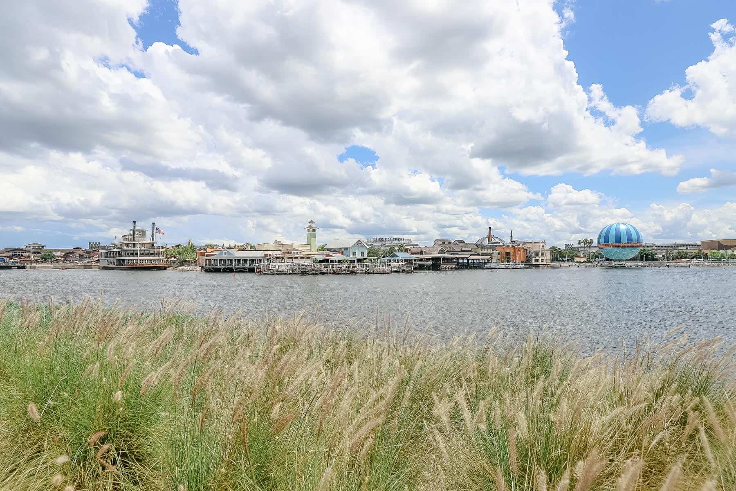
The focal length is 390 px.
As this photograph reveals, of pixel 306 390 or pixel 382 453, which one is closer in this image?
pixel 382 453

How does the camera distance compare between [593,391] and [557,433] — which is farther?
[593,391]

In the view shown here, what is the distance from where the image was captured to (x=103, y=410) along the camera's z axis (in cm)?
314

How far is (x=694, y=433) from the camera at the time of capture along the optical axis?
3.87 m

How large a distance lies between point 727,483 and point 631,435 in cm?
110

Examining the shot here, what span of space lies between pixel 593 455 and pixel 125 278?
83.5 m

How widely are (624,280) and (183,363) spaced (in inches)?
3020

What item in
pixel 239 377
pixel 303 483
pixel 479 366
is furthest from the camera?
pixel 479 366

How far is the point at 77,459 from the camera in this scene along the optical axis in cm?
312

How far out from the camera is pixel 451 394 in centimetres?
498

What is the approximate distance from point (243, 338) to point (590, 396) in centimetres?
638

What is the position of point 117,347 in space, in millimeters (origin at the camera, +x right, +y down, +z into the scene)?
(-2680, 1086, 4141)

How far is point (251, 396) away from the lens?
2.65 m

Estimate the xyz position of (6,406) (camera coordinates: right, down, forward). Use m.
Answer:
(-3.29, 1.47, 3.53)

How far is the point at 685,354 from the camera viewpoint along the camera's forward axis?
4875 mm

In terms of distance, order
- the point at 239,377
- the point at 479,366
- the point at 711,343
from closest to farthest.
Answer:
1. the point at 239,377
2. the point at 711,343
3. the point at 479,366

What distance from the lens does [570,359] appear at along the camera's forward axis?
668 cm

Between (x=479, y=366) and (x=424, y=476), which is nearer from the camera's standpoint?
(x=424, y=476)

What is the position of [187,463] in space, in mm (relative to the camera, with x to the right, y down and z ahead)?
(-1159, 1401, 2494)

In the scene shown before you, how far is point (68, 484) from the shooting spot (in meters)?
2.62

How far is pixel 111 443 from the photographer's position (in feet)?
10.3

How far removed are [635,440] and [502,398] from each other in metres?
1.12

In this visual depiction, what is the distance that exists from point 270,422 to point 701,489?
8.40ft
